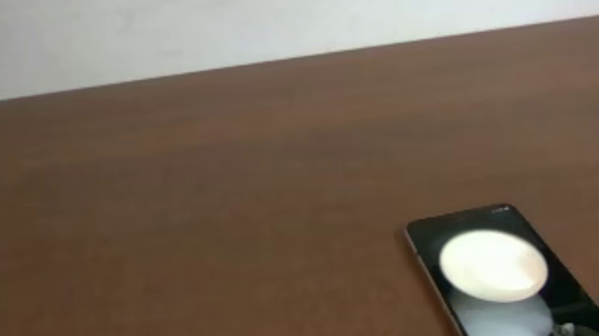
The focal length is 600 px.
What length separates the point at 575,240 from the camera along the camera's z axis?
0.36 meters

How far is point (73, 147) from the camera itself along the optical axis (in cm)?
50.0

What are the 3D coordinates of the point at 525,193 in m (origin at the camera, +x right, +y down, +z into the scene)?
(0.147, 0.016, 0.398)

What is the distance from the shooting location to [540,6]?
2.046ft

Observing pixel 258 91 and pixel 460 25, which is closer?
pixel 258 91

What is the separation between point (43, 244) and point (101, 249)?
0.04 meters

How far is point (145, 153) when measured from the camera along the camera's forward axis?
484 millimetres

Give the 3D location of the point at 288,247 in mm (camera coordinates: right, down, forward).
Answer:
(-7, 49, 374)

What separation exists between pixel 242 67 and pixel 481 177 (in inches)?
11.17

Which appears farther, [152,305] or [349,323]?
[152,305]

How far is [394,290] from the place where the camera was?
13.27 inches

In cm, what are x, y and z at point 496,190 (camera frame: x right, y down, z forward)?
(12.9, 1.4, 40.3)

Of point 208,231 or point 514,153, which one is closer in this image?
point 208,231

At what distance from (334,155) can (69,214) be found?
197mm

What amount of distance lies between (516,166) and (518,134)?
0.04 m

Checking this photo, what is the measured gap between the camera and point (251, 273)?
0.36m

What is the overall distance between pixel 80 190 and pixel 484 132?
30.9cm

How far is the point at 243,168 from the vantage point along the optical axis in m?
0.45

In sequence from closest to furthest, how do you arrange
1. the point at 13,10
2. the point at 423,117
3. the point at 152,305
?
the point at 152,305 → the point at 423,117 → the point at 13,10

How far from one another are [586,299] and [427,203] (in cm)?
11.6

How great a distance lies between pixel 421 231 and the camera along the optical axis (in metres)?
0.37

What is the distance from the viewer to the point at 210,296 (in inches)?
13.56

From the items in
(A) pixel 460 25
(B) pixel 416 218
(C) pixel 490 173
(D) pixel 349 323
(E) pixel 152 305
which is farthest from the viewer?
(A) pixel 460 25
